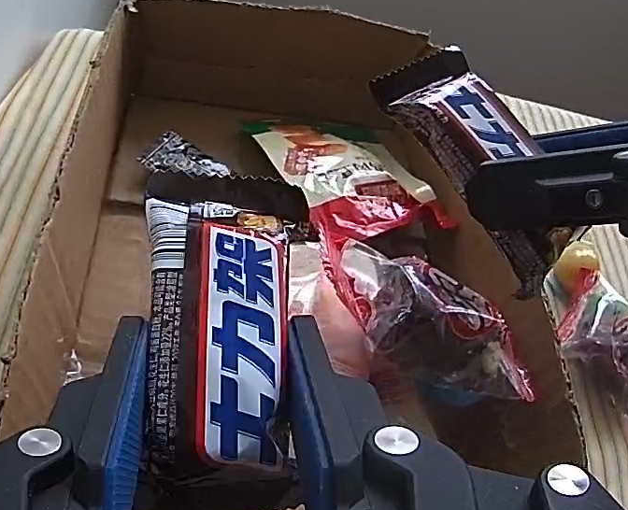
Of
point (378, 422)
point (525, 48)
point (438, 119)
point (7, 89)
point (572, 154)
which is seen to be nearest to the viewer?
point (378, 422)

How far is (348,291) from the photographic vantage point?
6.51 inches

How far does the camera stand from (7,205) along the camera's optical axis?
0.227 meters

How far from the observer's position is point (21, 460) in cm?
7.0

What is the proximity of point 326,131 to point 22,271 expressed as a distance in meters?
0.163

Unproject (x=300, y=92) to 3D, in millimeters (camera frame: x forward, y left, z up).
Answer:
(299, 6, 87)

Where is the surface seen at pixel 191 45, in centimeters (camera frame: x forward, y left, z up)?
(27.1, 6.1, 10.6)

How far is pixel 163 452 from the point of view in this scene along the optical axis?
3.93 inches

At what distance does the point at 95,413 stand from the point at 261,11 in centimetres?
23.1

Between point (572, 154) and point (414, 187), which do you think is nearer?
point (572, 154)

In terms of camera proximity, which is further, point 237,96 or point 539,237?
point 237,96

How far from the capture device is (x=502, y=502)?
7.6 cm

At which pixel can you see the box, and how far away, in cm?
[79,161], 19.4 cm

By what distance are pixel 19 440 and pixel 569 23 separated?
3.037 ft

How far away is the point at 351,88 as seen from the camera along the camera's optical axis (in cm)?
30.1

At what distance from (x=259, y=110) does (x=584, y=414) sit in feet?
0.752

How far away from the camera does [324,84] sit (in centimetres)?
29.8

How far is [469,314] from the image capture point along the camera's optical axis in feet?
0.568
